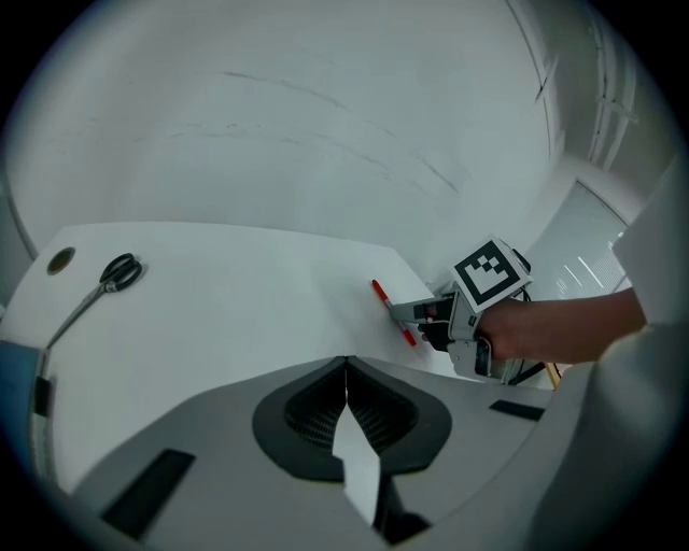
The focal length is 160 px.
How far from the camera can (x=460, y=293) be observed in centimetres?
16.4

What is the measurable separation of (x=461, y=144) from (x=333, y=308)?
2.760 feet

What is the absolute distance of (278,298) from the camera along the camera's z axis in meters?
0.211

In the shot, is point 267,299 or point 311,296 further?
point 311,296

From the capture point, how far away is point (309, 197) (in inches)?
19.07

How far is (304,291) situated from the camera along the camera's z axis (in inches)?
9.43

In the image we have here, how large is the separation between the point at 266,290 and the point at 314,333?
8.9cm

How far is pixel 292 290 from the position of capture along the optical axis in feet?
0.759

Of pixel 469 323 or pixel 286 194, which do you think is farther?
pixel 286 194

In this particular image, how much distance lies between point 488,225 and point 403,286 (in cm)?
130.5

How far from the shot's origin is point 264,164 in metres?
0.367

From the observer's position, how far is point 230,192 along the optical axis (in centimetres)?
37.9

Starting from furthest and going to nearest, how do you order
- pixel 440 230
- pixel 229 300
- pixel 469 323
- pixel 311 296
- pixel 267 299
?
pixel 440 230 → pixel 311 296 → pixel 267 299 → pixel 229 300 → pixel 469 323

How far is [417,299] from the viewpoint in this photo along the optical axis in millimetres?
352

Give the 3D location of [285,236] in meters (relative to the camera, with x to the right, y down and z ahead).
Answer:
(-0.121, -0.085, 0.322)

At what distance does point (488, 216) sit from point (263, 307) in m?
1.491

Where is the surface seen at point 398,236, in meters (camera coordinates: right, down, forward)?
(0.268, -0.199, 0.758)
